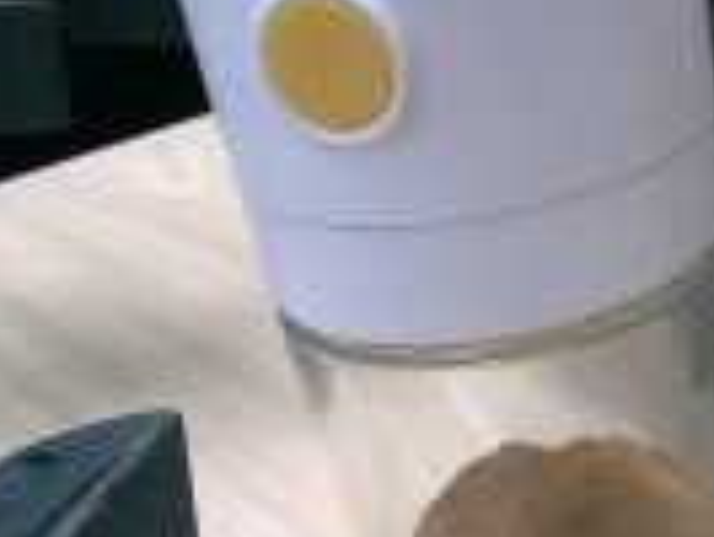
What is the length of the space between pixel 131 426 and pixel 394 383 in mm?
46

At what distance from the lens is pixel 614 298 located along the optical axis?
4.91 inches

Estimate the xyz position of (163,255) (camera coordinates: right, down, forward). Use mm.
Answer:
(-60, -3, 408)

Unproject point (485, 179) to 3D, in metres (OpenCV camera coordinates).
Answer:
(0.013, -0.009, 0.118)

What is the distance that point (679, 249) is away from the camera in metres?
0.127

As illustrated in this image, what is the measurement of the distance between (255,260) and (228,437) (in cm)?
10.8

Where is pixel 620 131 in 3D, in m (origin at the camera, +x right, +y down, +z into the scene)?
(0.027, -0.014, 0.118)

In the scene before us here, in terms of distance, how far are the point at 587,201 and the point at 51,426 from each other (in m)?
0.219

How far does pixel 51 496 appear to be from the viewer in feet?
0.271

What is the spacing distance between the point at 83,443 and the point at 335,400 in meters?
0.054

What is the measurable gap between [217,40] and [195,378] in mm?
201

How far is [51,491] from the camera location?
0.084 metres

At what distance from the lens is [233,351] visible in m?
0.328

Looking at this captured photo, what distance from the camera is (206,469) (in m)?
0.273

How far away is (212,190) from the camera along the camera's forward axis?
45.6 cm

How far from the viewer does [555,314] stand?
0.124 metres

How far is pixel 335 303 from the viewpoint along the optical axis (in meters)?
0.132
